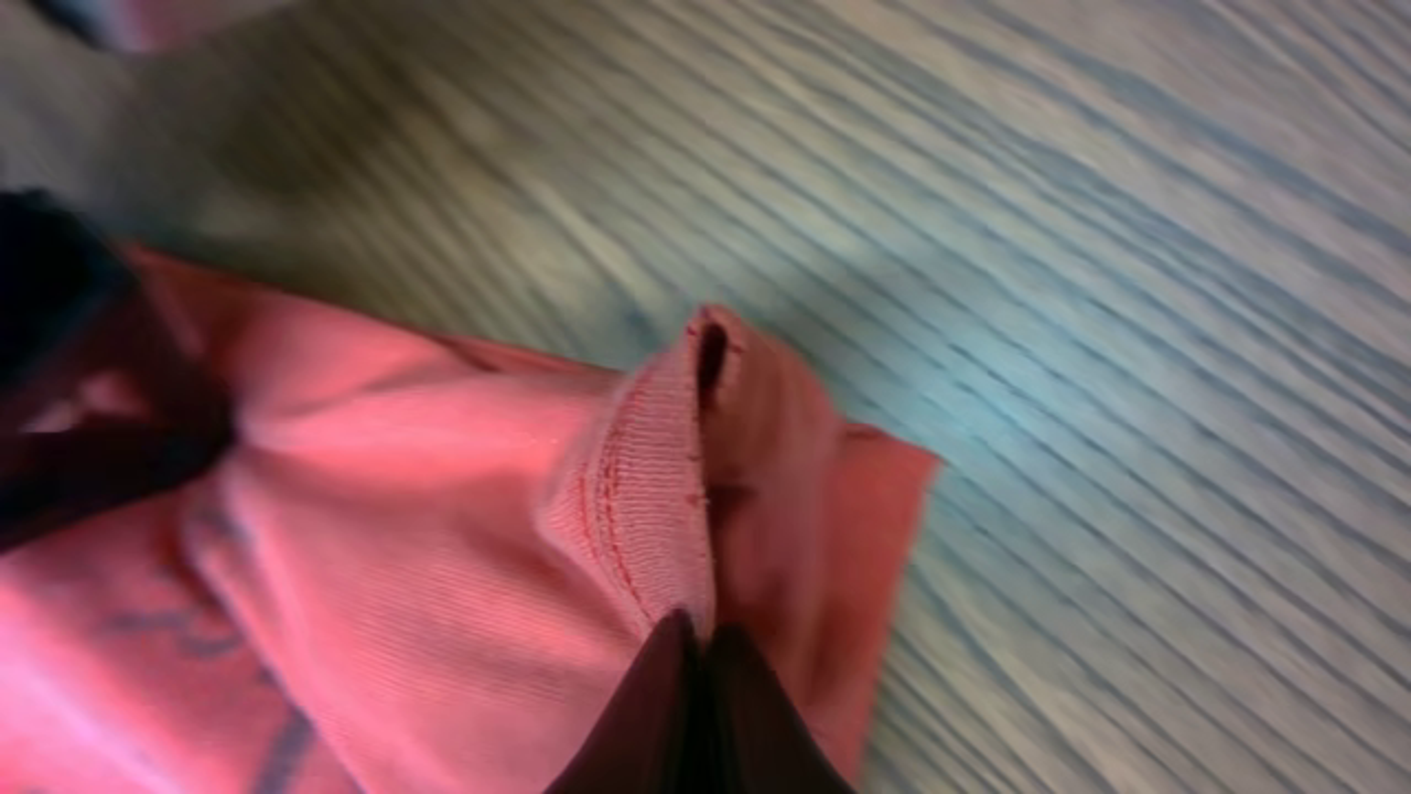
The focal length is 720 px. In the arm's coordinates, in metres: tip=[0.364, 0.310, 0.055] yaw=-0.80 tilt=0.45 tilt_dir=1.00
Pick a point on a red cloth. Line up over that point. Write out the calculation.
Red cloth: at (360, 616)
Spot straight below the gripper: (730, 554)
Gap right in the picture: about -0.066 m
Gap up in the picture: about -0.007 m
Picture right, in the arm's axes = (cos(yaw), sin(yaw)) = (cos(-0.80), sin(-0.80)) = (0.697, -0.717)
Picture up, in the arm's axes = (-sin(yaw), cos(yaw)) = (0.717, 0.697)
Move = gap right * picture right + gap up * picture up = -0.066 * (0.697, -0.717) + (-0.007) * (0.717, 0.697) = (-0.051, 0.042) m
New position = tip + move = (0.364, 0.310) + (-0.051, 0.042) = (0.313, 0.352) m
Length of the move = sqrt((-0.051)^2 + 0.042^2) = 0.066 m
Lined up before moving (within 0.02 m)? 0.066 >= 0.02, so no
